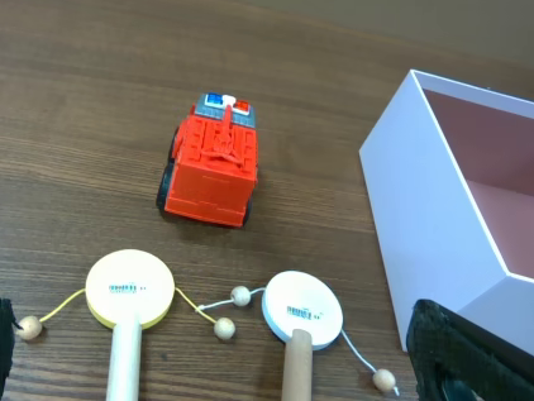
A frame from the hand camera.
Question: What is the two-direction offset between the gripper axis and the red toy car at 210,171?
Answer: 0.1 cm left, then 2.9 cm down

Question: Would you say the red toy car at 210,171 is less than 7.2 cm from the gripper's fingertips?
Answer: no

